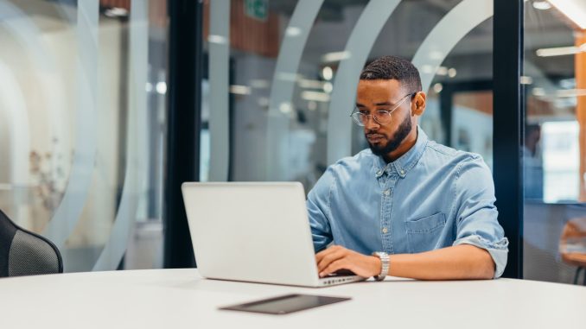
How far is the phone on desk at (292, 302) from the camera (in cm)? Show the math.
Opposite edges: (218, 308), (350, 298)
Real size ≈ 28.8 cm
Apparent size = √((350 − 218)² + (308 − 298)²) = 132 px
Focal length ≈ 720 px
Depth = focal length × real size / apparent size = 720 × 28.8 / 132 = 157.1 cm
